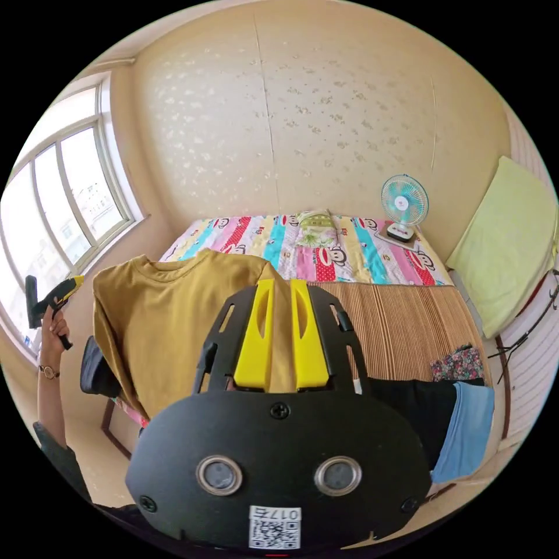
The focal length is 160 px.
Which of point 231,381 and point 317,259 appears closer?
point 231,381

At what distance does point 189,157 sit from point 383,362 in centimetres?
184.4

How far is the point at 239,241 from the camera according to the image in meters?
1.098

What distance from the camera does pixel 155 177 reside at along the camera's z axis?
45.37 inches

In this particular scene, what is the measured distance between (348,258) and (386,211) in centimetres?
51.5

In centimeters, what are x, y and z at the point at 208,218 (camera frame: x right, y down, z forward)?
(-69.1, -65.8, 144.9)

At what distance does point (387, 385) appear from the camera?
1.154ft

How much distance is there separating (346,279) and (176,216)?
175.5 cm

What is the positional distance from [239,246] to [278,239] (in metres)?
0.265

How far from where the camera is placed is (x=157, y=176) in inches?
45.21

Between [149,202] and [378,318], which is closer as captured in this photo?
[378,318]

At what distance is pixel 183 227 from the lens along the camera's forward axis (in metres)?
1.563

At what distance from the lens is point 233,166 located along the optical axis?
105.7 centimetres

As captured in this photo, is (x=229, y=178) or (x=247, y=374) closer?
(x=247, y=374)

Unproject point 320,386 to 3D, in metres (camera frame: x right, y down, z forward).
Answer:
(0.017, 0.041, 0.059)

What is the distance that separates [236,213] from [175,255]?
2.108ft

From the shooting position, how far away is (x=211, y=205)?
1.345 m

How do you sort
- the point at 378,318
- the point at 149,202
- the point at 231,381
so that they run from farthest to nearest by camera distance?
the point at 149,202 > the point at 378,318 > the point at 231,381

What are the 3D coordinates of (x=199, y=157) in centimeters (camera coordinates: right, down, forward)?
(-65.7, -105.5, 101.4)

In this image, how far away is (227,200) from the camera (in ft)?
4.217

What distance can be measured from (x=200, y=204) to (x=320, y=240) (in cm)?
118.1

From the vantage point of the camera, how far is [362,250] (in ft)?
2.980

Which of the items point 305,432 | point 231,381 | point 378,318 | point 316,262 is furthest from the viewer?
point 316,262
